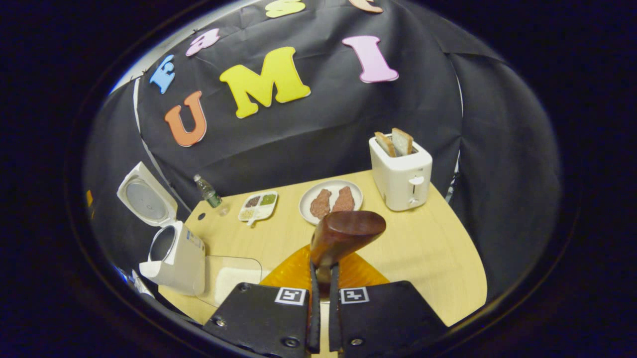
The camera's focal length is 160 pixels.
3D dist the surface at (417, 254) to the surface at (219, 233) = 656 mm.
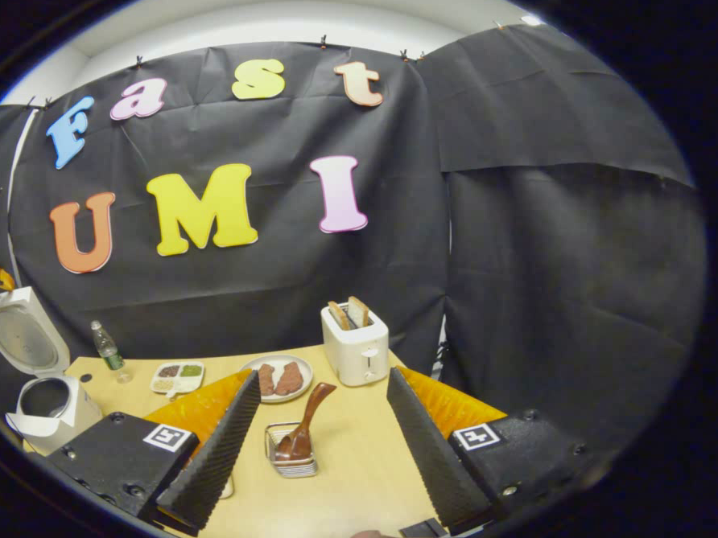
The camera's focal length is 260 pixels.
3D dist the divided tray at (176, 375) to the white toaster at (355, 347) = 515 mm.
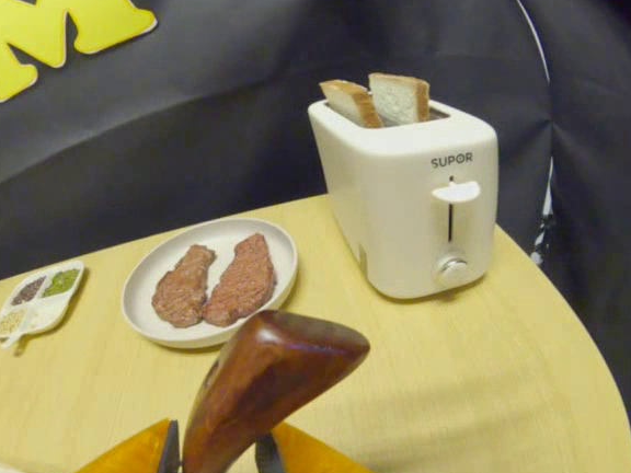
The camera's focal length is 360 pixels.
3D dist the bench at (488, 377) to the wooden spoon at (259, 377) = 232 mm.
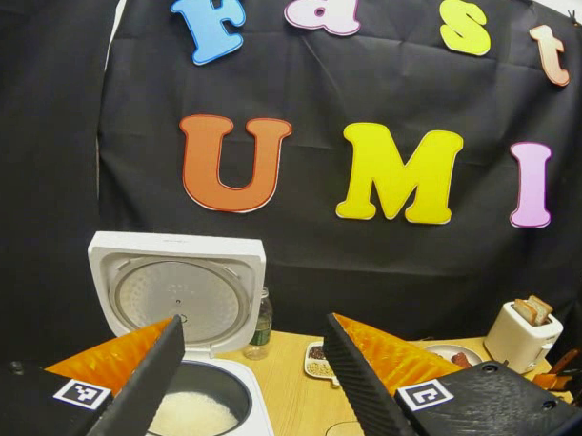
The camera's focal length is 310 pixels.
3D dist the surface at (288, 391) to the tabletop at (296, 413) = 67 mm.
